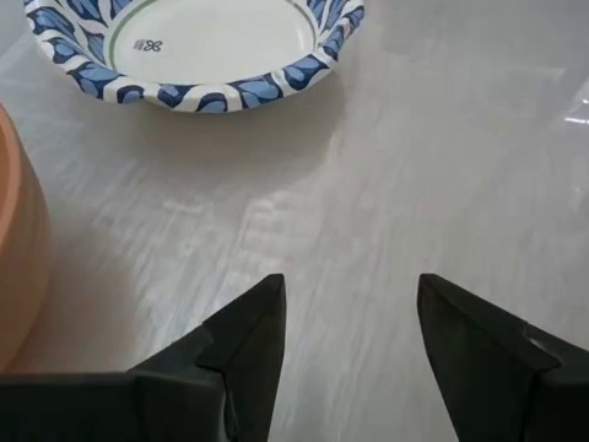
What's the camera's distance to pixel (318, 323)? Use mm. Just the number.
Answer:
188
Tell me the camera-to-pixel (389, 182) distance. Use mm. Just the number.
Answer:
231
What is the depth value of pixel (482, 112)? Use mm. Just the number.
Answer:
259
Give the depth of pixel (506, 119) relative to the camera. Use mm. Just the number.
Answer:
256
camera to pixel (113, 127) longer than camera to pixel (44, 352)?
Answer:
Yes.
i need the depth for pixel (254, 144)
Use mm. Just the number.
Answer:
243
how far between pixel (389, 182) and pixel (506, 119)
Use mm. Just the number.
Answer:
99
